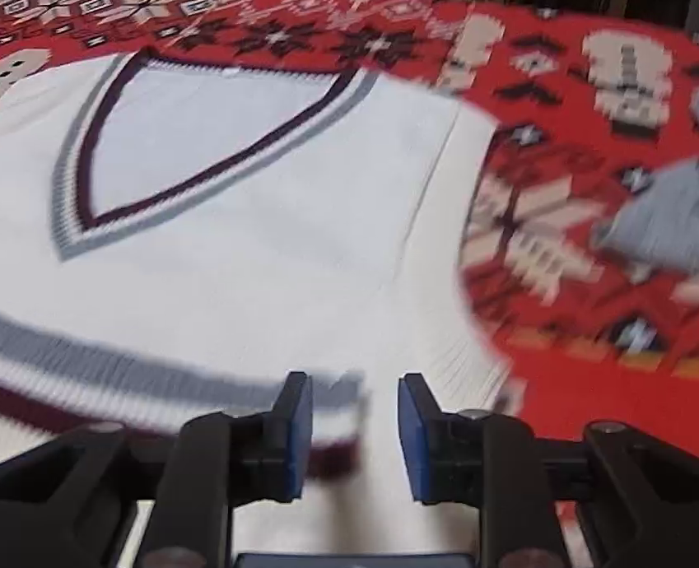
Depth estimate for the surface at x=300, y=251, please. 0.269 m
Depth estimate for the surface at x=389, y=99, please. 0.348 m
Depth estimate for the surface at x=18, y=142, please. 0.359 m
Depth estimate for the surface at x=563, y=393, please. 0.219 m
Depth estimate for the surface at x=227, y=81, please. 0.385 m
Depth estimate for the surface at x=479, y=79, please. 0.371 m
